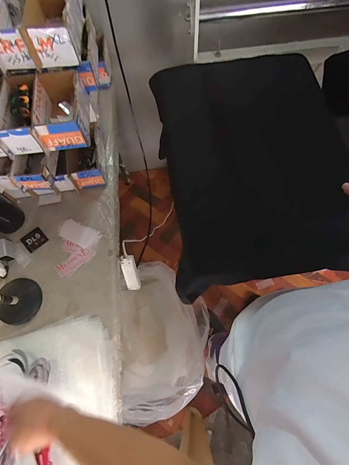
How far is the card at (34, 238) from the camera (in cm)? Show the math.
Opposite edges: (24, 246), (43, 233)
Actual size ≈ 6.4 cm
Size in pixels = √((43 - 24)² + (246 - 233)²) = 23 px
Focal length ≈ 250 px
Depth = focal length · actual size / size in pixels = 250 · 6.4 / 23 = 69.6 cm
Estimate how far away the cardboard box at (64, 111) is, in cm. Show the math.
Opposite edges: (61, 71), (61, 150)
Actual size ≈ 18.2 cm
Size in pixels = 150 - 71 = 79 px
Depth = focal length · actual size / size in pixels = 250 · 18.2 / 79 = 57.6 cm
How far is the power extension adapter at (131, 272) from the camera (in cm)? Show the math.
Opposite edges: (125, 255), (135, 290)
Actual size ≈ 11.5 cm
Size in pixels = √((135 - 125)² + (290 - 255)²) = 36 px
Depth = focal length · actual size / size in pixels = 250 · 11.5 / 36 = 79.9 cm
